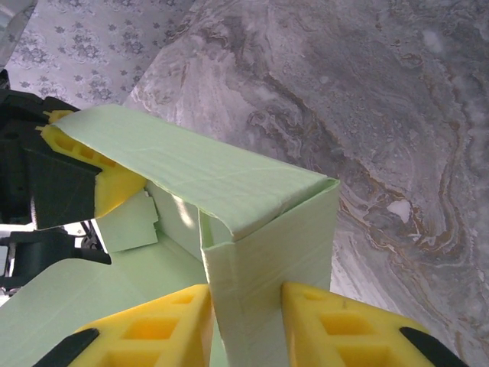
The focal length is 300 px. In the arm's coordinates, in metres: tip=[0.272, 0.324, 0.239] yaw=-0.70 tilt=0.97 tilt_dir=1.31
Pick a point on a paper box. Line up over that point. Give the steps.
Paper box: at (243, 219)
Spot straight below the gripper: (248, 296)
Gap right in the image: about 0.013 m
Gap up in the image: about 0.017 m
Image right, in the arm's axes = (cos(yaw), sin(yaw)) = (cos(-0.70), sin(-0.70)) = (0.765, -0.644)
Image up, in the arm's axes = (-sin(yaw), cos(yaw)) = (0.644, 0.765)
Move = gap right * image right + gap up * image up = 0.013 * (0.765, -0.644) + 0.017 * (0.644, 0.765) = (0.021, 0.005) m
Goal = tip + move = (0.272, 0.324) + (0.021, 0.005) = (0.293, 0.329) m
Length of the move = sqrt(0.021^2 + 0.005^2) = 0.022 m
Already lined up (within 0.02 m)? 0.022 >= 0.02, so no
